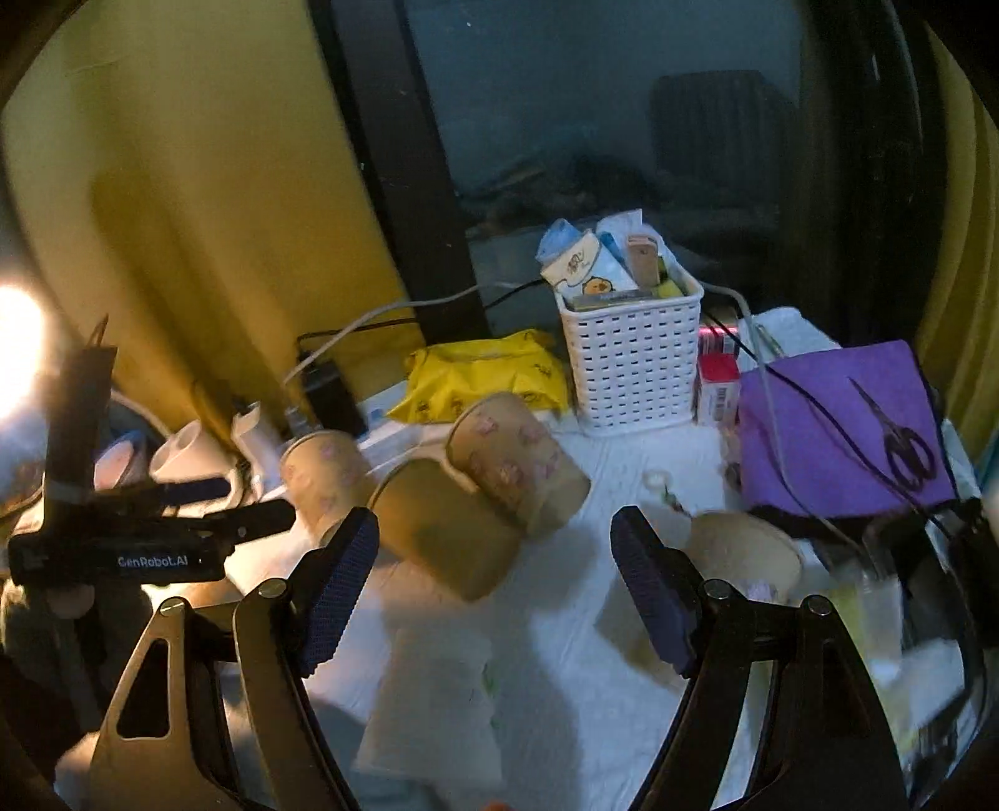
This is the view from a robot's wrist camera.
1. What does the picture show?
A gripper reaches over a cluttered white-covered table with paper cups, a filled basket, a yellow packet and scissors on a purple cloth, beside a dark window with yellow curtains.
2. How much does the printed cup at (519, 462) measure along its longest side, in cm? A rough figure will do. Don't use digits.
ten centimetres
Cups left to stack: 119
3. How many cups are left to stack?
There are 119 cups left to stack.
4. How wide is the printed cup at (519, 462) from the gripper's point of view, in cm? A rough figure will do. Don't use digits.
six centimetres
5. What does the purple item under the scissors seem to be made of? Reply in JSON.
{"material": "fabric"}
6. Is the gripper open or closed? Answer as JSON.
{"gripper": "open"}
